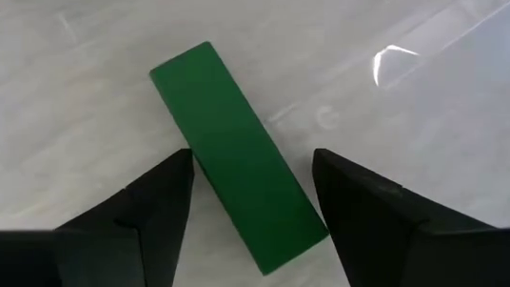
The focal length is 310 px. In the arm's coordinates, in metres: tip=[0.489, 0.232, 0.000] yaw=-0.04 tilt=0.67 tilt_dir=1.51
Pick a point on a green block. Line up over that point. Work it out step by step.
Green block: at (233, 171)
Where the gripper would land: (259, 165)
Gap right in the picture ≈ -0.010 m
Gap up in the picture ≈ -0.004 m
Picture right, in the arm's axes = (cos(yaw), sin(yaw)) = (cos(-0.04), sin(-0.04)) = (0.999, -0.040)
Picture up, in the arm's axes = (-sin(yaw), cos(yaw)) = (0.040, 0.999)
Move = gap right * picture right + gap up * picture up = -0.010 * (0.999, -0.040) + (-0.004) * (0.040, 0.999) = (-0.010, -0.004) m
Target = tip + move = (0.489, 0.232) + (-0.010, -0.004) = (0.479, 0.228) m
Distance to move = sqrt((-0.010)^2 + (-0.004)^2) = 0.011 m
Already lined up (within 0.02 m)? 0.011 < 0.02, so yes
